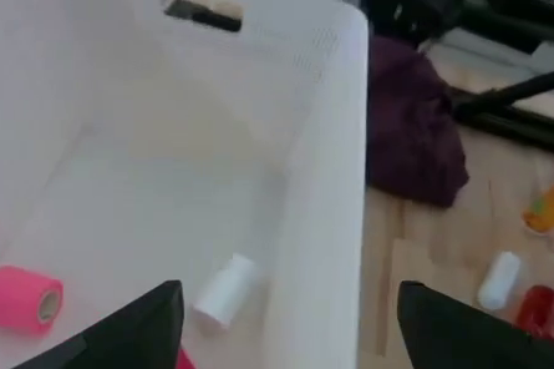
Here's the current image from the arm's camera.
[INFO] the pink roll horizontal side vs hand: left
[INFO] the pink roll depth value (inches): 13.0
